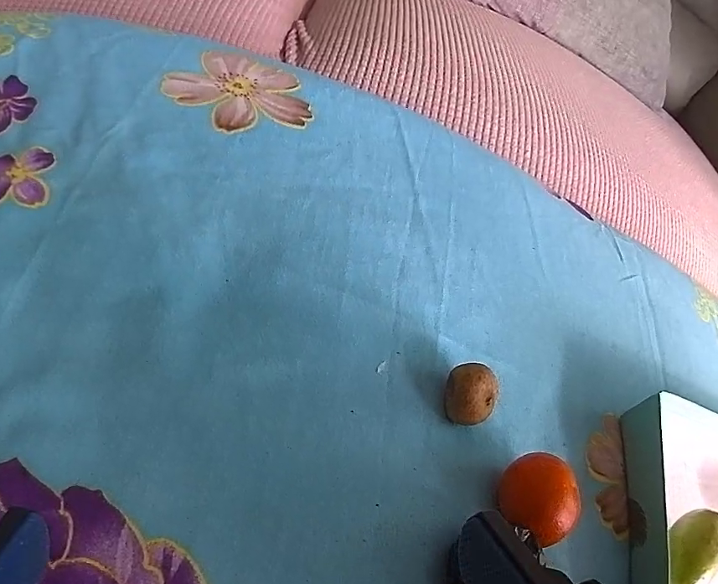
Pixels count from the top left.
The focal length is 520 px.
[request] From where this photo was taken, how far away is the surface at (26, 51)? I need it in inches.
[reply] 9.5in
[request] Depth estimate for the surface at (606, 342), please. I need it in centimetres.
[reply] 29.5cm
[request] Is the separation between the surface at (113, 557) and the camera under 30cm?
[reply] yes
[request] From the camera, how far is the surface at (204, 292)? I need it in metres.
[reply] 0.200m
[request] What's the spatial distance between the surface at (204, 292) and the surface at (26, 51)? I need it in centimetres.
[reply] 20.6cm
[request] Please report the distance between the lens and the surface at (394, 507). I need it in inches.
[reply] 7.1in
